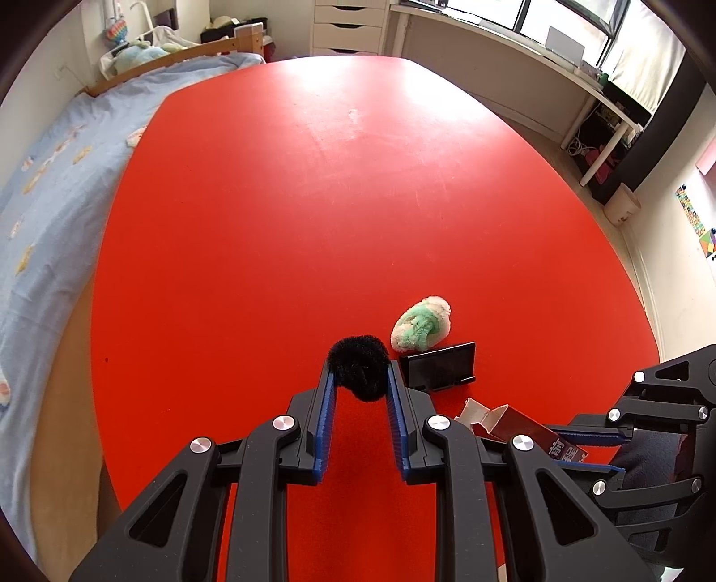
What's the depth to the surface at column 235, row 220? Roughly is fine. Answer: Somewhere near 183 millimetres.
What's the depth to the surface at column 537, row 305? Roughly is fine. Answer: Somewhere near 178 millimetres.
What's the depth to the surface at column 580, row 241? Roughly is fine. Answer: Somewhere near 220 millimetres.
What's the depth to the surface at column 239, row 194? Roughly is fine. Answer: Somewhere near 195 millimetres.
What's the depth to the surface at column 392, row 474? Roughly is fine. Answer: Somewhere near 124 millimetres.
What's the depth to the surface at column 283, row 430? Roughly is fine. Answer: Somewhere near 74 millimetres.
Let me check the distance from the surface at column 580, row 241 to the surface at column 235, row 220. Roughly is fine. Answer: My estimate is 331 millimetres.
